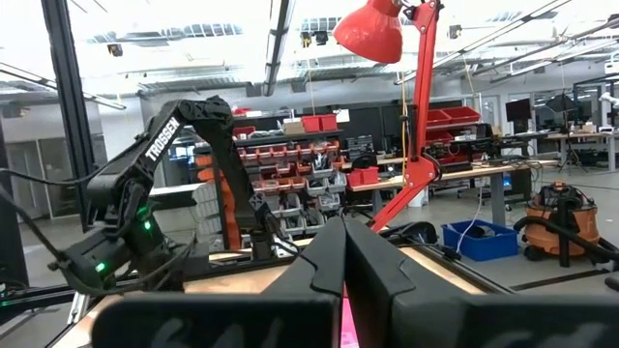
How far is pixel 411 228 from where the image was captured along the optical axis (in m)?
0.81

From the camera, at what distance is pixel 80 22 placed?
12.457 ft

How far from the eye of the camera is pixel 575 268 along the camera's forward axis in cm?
225.0

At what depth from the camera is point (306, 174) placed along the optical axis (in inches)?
93.44

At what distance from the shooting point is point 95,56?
4397 millimetres

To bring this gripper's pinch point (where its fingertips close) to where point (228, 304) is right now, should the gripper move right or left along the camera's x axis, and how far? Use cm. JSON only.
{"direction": "left", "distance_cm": 2.0}

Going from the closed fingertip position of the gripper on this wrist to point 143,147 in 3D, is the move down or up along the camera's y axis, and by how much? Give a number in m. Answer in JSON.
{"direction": "up", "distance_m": 0.063}

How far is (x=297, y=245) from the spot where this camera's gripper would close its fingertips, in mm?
731

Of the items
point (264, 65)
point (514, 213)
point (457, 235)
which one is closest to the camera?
point (457, 235)

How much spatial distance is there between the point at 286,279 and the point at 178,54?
17.217 ft

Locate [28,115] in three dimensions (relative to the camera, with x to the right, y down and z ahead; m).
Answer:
(-4.017, -0.861, 4.414)

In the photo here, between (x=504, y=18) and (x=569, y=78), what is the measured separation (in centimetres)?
167.0

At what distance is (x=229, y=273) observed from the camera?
726 mm

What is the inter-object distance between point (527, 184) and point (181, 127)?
409.2 cm

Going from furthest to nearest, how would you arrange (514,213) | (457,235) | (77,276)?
(514,213) → (457,235) → (77,276)

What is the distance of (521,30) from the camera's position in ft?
16.00

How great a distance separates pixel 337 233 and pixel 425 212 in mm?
3927

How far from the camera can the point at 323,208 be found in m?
2.36

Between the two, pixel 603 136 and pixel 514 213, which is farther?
pixel 603 136

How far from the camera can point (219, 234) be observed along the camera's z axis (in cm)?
263.4

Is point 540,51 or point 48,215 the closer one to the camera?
point 48,215

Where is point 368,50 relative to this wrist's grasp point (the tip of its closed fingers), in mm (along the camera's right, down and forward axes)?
(79, -211, 372)

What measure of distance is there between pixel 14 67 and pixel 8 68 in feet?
0.21

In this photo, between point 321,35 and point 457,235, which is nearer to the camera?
point 457,235

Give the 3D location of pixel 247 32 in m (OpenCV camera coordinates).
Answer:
(-0.904, -2.031, 4.410)

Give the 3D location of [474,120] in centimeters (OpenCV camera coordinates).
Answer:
(192.5, -65.7, 367.5)

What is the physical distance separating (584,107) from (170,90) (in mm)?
6623
